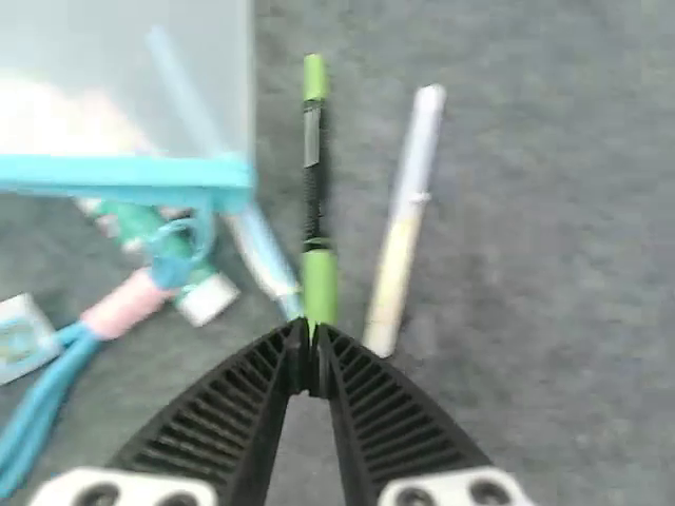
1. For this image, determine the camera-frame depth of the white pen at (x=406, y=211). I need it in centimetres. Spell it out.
Twenty-three centimetres.
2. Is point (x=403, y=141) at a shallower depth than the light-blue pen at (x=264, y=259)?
No.
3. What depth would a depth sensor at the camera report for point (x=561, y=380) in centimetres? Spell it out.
Twenty-three centimetres.
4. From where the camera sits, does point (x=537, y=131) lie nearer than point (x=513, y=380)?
No.
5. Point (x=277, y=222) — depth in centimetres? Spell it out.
Twenty-one centimetres.
